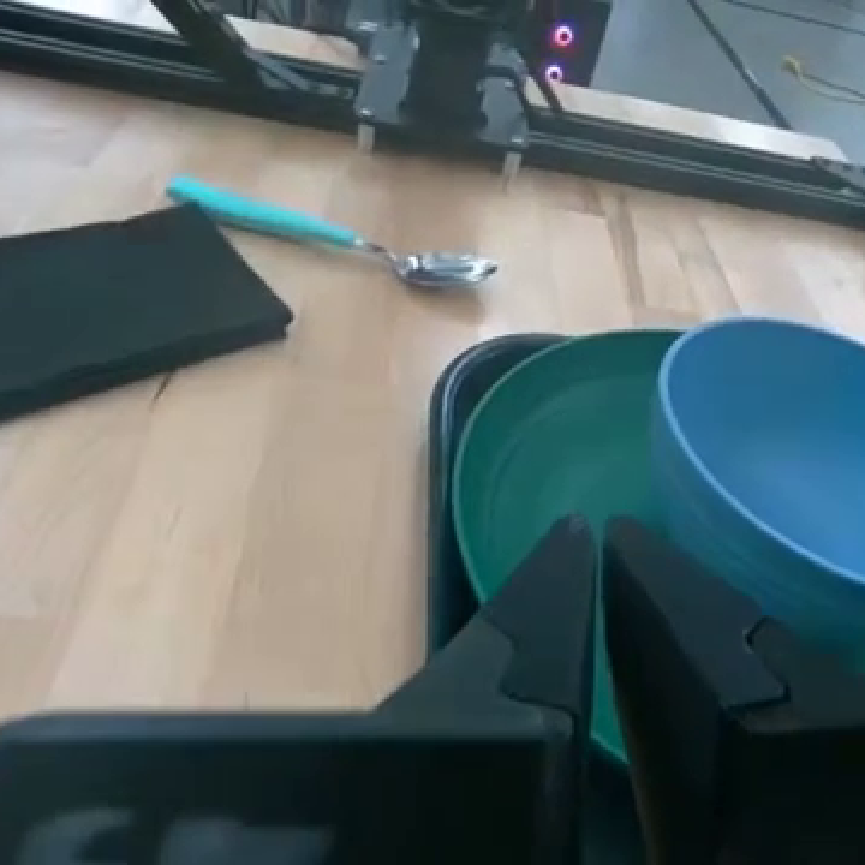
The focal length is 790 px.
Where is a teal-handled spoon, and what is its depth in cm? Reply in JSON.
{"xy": [426, 267], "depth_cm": 44.5}
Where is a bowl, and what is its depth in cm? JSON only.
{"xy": [844, 491], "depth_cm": 35.5}
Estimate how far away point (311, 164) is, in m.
0.522
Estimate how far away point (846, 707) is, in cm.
5.9
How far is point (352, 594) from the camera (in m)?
0.294
